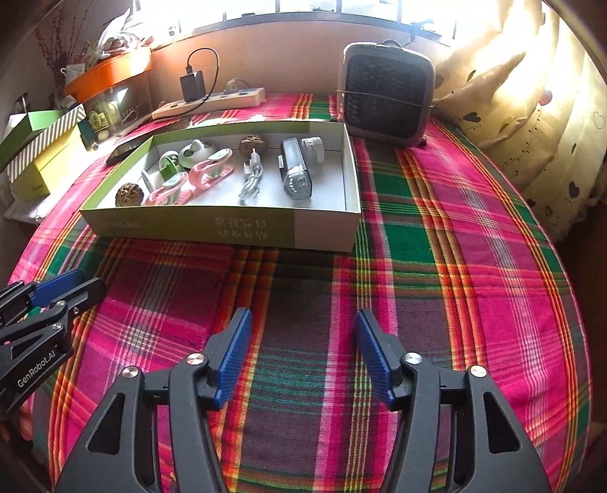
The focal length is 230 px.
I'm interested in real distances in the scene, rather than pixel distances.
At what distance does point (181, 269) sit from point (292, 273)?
7.7 centimetres

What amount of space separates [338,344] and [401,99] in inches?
10.21

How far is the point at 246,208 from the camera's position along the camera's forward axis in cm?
12.7

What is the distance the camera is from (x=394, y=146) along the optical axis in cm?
25.8

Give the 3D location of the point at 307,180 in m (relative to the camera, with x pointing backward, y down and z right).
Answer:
(-0.171, -0.056, 0.004)

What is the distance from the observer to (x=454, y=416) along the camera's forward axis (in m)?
0.056

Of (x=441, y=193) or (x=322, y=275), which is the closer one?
(x=322, y=275)

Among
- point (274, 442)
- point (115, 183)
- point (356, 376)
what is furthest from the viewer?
point (115, 183)

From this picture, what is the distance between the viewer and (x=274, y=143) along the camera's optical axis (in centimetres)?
23.5

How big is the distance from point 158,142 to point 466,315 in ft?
1.189

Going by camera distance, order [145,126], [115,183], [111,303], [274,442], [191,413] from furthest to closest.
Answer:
[145,126] > [115,183] > [111,303] > [274,442] > [191,413]

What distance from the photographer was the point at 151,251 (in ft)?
0.508

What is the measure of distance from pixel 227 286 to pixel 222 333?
5.0cm

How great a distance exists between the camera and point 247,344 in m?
0.109

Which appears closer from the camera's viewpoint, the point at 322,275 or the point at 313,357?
the point at 313,357

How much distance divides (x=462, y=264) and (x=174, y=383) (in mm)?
189

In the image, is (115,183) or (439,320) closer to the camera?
(439,320)

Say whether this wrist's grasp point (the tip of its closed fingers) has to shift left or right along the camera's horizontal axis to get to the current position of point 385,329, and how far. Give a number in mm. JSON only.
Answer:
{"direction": "right", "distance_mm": 46}

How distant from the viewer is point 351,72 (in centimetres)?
20.5

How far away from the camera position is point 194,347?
0.113 m

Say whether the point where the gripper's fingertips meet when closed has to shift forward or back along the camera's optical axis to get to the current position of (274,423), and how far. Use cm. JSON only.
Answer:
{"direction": "back", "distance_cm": 3.9}

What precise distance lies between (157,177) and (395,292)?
8.67 inches

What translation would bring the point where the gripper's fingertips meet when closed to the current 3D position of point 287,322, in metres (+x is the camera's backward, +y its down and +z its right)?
(0.004, 0.001, -0.009)

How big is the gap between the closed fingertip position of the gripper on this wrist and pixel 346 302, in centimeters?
2.7

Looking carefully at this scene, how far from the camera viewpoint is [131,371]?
60 millimetres

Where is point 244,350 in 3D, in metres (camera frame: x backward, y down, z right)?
(-0.102, 0.046, -0.027)

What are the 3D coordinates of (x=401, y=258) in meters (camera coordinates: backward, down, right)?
(-0.151, 0.003, 0.069)
